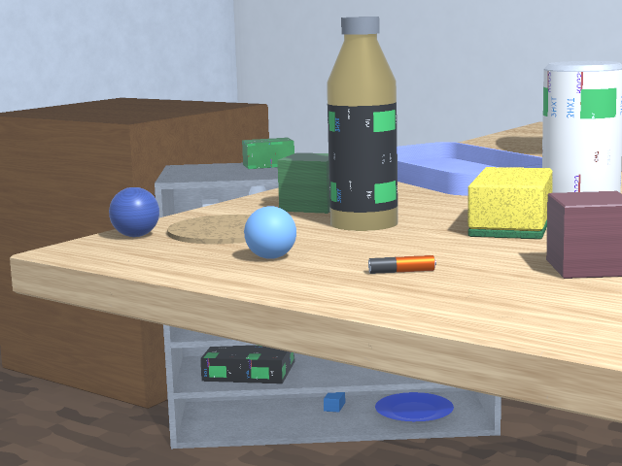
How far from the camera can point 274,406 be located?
2925mm

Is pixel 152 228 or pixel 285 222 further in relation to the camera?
pixel 152 228

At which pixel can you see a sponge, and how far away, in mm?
(509, 203), 807 mm

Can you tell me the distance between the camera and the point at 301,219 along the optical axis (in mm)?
904

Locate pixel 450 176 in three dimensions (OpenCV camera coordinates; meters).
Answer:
(0.129, -0.053, 0.993)

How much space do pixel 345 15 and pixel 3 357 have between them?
1.750 m

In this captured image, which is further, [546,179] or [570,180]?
[570,180]

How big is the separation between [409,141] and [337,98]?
3084mm

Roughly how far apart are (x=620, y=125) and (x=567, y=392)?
40.6 centimetres

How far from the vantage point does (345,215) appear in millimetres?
856

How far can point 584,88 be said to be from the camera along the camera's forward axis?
2.873 feet

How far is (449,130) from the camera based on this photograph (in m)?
3.766

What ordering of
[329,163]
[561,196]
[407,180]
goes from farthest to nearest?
[407,180] > [329,163] > [561,196]

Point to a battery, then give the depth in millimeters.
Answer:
[401, 264], 717 millimeters

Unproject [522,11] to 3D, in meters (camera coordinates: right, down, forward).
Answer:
(0.686, -0.721, 3.483)

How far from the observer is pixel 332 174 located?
2.820 feet

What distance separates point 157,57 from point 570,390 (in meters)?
3.748

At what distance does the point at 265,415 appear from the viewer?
2.865 metres

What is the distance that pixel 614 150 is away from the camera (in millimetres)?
893
